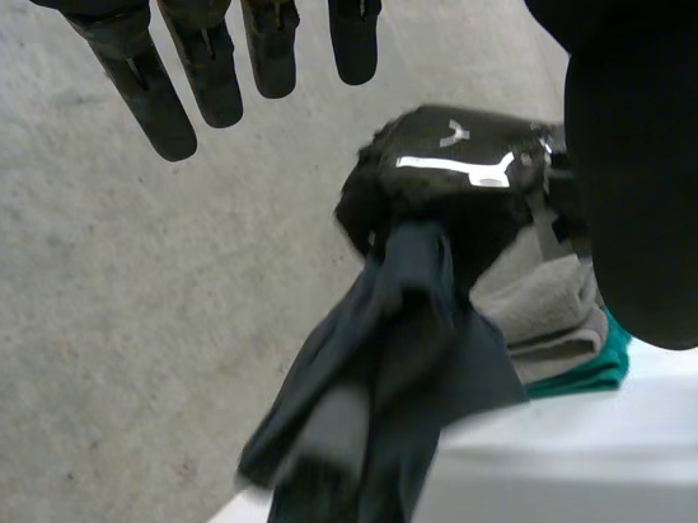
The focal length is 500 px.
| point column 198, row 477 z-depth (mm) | 656 |
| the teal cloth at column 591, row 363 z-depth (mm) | 524 |
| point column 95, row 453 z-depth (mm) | 579 |
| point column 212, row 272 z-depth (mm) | 744 |
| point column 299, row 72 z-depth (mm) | 981 |
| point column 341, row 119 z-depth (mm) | 1043 |
